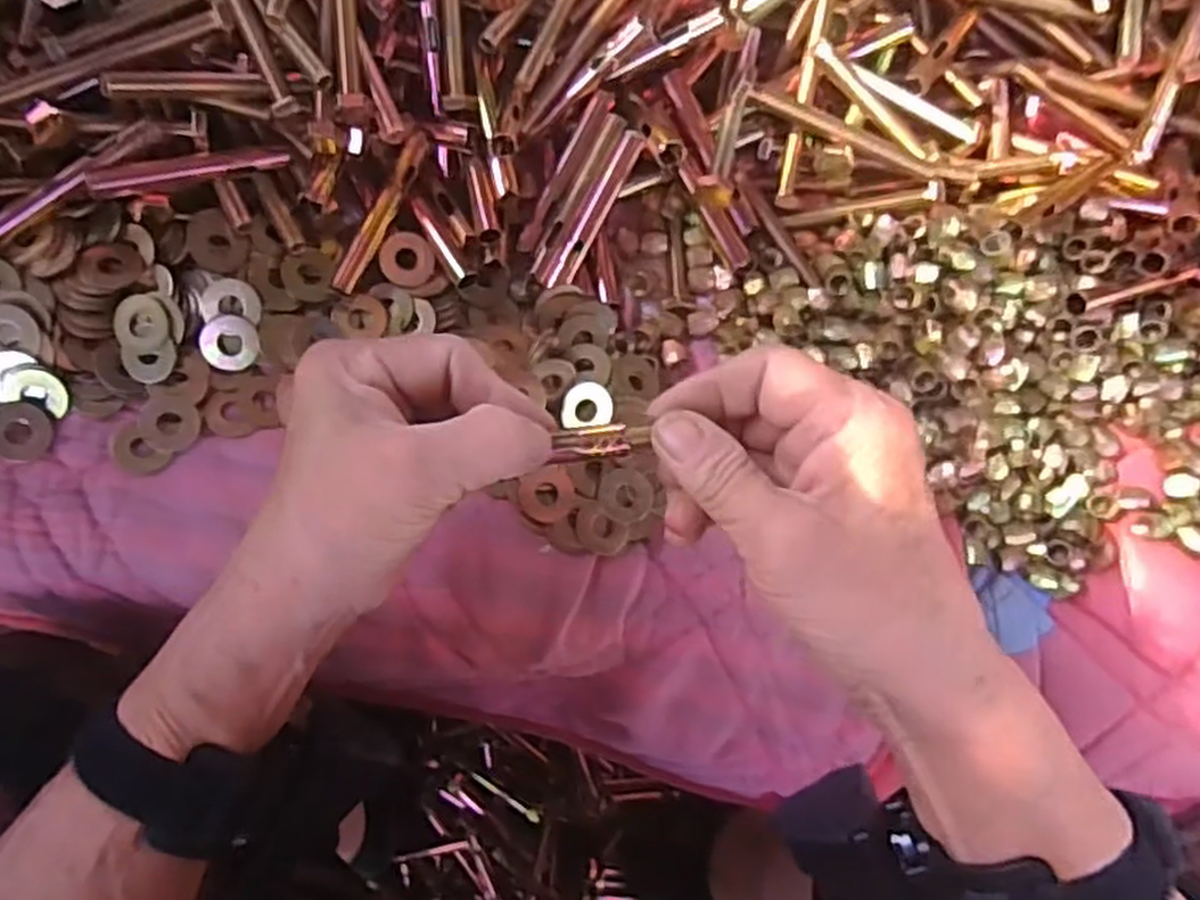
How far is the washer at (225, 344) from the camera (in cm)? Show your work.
Edge pixels: (197, 344), (260, 344)
Real size ≈ 2.7 cm
Apparent size = 260 - 197 = 63 px
Focal length ≈ 840 px
Distance = focal length * real size / apparent size = 840 * 2.7 / 63 = 36.0 cm
